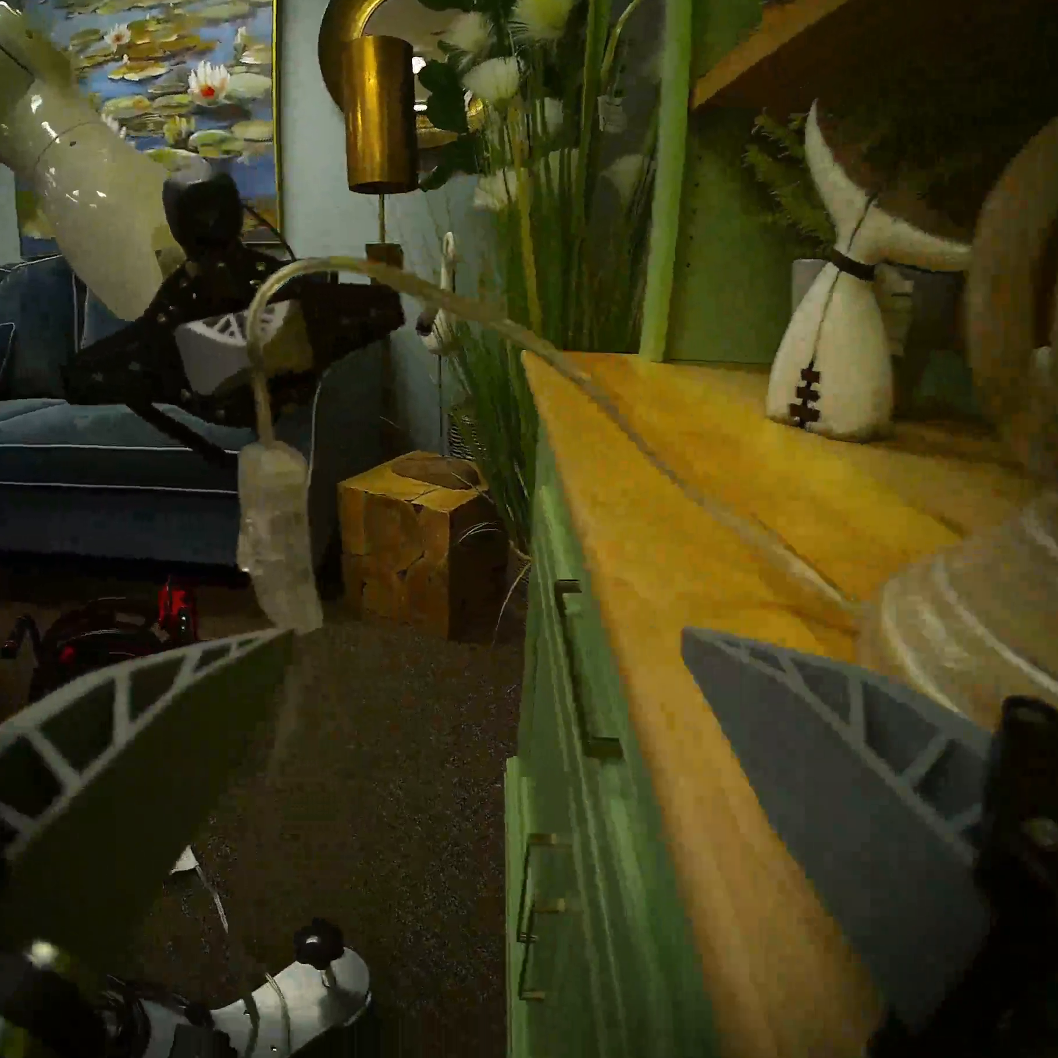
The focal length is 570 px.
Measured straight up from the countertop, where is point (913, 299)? about 10.1 cm
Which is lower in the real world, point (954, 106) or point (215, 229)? point (215, 229)
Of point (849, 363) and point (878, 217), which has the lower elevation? point (849, 363)
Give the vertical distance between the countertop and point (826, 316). about 8.2 cm
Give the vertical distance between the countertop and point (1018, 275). about 11.0 cm
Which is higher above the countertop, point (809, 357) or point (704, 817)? point (809, 357)
